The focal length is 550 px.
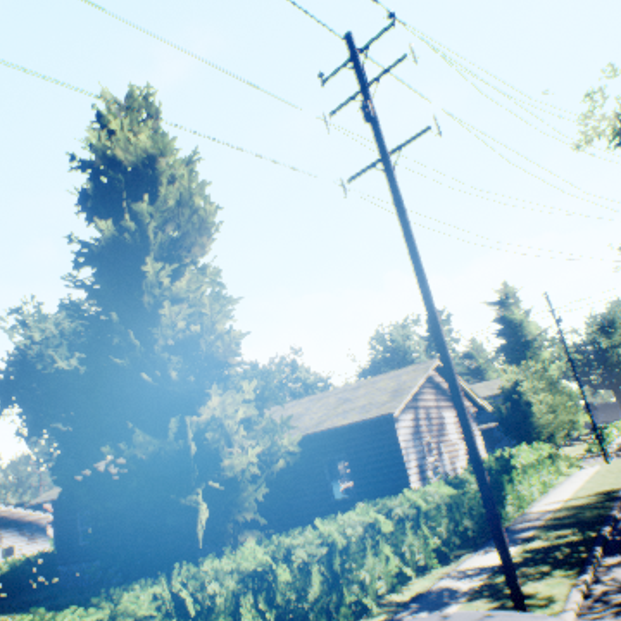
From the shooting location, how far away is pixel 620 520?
17644 millimetres

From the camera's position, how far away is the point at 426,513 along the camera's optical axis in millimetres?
15868

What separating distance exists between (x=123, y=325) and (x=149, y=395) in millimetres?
2747

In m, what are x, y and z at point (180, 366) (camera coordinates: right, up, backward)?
(-4.67, -2.00, -18.95)

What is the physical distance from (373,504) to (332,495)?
641 cm

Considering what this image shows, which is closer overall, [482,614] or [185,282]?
[482,614]

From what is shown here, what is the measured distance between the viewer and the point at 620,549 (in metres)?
13.8

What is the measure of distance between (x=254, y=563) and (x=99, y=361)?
13399 mm

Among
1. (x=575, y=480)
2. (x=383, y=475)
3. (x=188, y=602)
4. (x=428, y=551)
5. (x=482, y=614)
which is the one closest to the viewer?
(x=482, y=614)

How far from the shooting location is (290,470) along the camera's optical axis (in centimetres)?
2123

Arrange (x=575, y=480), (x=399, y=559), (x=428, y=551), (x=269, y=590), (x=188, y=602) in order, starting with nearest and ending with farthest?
(x=188, y=602) → (x=269, y=590) → (x=399, y=559) → (x=428, y=551) → (x=575, y=480)

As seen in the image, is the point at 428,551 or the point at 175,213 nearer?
the point at 428,551

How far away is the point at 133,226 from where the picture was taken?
1935cm

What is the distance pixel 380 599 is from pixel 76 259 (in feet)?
49.5

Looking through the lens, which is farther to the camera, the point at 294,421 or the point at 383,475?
the point at 294,421

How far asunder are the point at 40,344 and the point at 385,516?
37373 mm

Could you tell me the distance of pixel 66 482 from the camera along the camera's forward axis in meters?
17.1

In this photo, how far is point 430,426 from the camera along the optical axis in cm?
2237

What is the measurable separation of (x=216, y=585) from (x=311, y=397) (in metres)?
18.4

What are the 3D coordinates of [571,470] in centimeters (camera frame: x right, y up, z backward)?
(1492, -937, -3373)

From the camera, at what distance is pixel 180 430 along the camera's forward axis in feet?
61.7

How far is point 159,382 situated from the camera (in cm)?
1866

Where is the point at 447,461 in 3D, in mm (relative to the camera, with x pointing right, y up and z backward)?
(5342, -6110, -22716)
